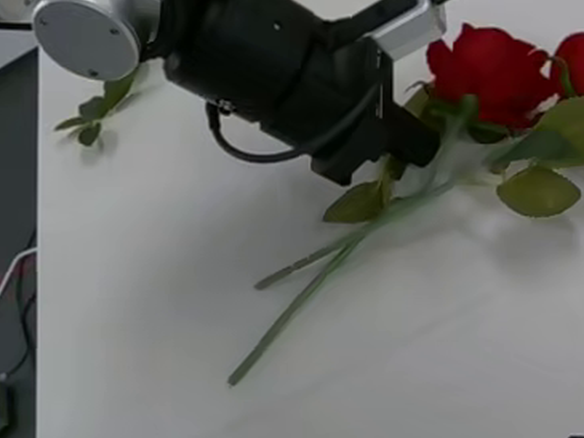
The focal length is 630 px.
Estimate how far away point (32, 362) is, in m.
1.551
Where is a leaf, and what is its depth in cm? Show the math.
Pixel: (533, 192)
Edges: (513, 210), (566, 177)
Size in pixels = sqrt((566 - 513)^2 + (210 - 177)^2) = 62 px
Actual size ≈ 3.7 cm
Distance from the camera = focal length * actual size / size in pixels = 630 * 3.7 / 62 = 37.6 cm
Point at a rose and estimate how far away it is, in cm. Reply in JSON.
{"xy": [509, 82], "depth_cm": 42.0}
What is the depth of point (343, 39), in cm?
40.2
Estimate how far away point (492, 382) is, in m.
0.352
